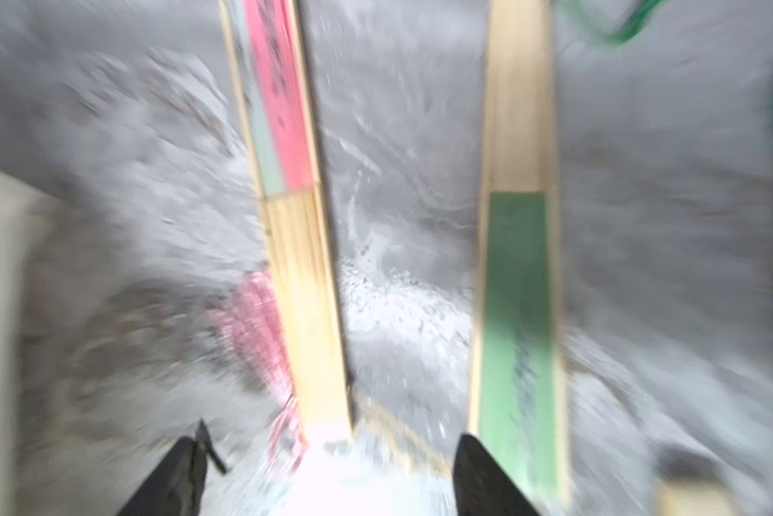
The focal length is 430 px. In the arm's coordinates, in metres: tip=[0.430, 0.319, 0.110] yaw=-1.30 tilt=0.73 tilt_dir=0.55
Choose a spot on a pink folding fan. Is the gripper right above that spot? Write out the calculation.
Pink folding fan: pixel (288, 219)
Spot straight below the gripper: (387, 404)
Error right in the image ≈ -0.045 m
Error up in the image ≈ 0.077 m
Image right, in the arm's axes = (cos(yaw), sin(yaw)) = (cos(-1.30), sin(-1.30)) = (0.267, -0.964)
Image up, in the arm's axes = (-sin(yaw), cos(yaw)) = (0.964, 0.267)
Move = error right × image right + error up × image up = -0.045 × (0.267, -0.964) + 0.077 × (0.964, 0.267) = (0.062, 0.064) m
Goal = tip + move = (0.430, 0.319) + (0.062, 0.064) = (0.492, 0.383) m
Length of the move = √(0.062² + 0.064²) = 0.089 m
Lined up (within 0.02 m)? 0.089 ≥ 0.02, so no
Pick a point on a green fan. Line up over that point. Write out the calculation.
Green fan: pixel (519, 309)
Spot straight below the gripper: (387, 404)
Error right in the image ≈ 0.055 m
Error up in the image ≈ 0.037 m
Image right, in the arm's axes = (cos(yaw), sin(yaw)) = (cos(-1.30), sin(-1.30)) = (0.267, -0.964)
Image up, in the arm's axes = (-sin(yaw), cos(yaw)) = (0.964, 0.267)
Move = error right × image right + error up × image up = 0.055 × (0.267, -0.964) + 0.037 × (0.964, 0.267) = (0.050, -0.043) m
Goal = tip + move = (0.430, 0.319) + (0.050, -0.043) = (0.480, 0.276) m
Length of the move = √(0.050² + (-0.043)²) = 0.066 m
Lined up before the move (within 0.02 m)? 0.066 ≥ 0.02, so no
